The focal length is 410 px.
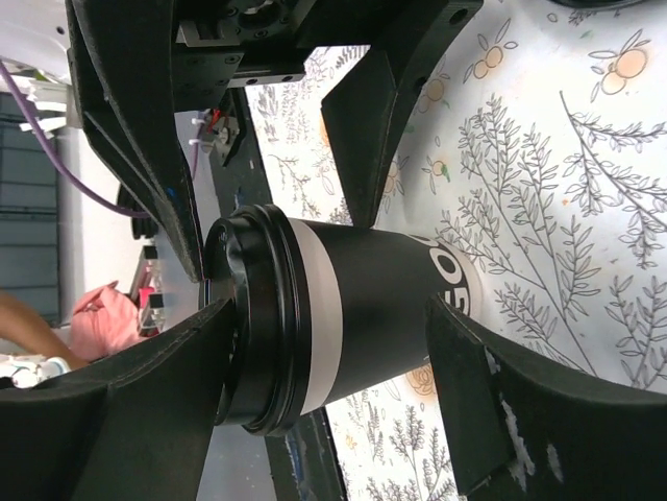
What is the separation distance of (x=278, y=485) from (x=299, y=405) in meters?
0.305

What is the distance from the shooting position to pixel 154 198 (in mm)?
176

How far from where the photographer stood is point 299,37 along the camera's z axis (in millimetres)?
164

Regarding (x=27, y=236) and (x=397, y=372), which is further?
(x=27, y=236)

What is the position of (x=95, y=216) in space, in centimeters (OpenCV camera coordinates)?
(-145.8, -23.5, 248.3)

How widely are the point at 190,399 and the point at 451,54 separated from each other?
0.204 m

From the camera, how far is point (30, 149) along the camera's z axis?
8.772 ft

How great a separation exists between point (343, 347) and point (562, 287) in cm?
9.6

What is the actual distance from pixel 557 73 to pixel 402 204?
0.337 ft

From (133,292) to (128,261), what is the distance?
165.5 centimetres

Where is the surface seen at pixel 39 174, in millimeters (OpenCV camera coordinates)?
(-1929, -524, 2649)

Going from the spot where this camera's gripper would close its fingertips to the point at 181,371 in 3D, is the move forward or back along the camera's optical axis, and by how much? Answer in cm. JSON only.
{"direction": "back", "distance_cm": 4.9}

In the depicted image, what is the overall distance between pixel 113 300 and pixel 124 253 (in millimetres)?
1618

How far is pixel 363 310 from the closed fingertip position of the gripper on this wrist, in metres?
0.012

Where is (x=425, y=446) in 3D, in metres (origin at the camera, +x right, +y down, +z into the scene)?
(0.052, 0.109, 0.233)

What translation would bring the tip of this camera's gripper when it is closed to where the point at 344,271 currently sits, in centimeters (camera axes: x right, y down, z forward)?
(0.5, -1.3, 0.2)

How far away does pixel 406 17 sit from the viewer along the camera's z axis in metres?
0.164

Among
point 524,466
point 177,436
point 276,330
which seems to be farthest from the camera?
point 276,330

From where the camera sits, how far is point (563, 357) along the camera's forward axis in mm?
168

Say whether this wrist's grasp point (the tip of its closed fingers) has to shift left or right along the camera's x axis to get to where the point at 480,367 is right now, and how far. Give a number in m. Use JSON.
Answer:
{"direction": "right", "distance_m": 0.036}

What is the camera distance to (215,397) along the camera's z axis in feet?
0.418

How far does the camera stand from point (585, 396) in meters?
0.064

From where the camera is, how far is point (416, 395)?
0.782ft

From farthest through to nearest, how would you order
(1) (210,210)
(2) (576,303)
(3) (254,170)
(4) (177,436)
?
(1) (210,210) → (3) (254,170) → (2) (576,303) → (4) (177,436)

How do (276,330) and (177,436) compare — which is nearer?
(177,436)

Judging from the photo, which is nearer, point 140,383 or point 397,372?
point 140,383

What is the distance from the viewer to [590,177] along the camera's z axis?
0.159m
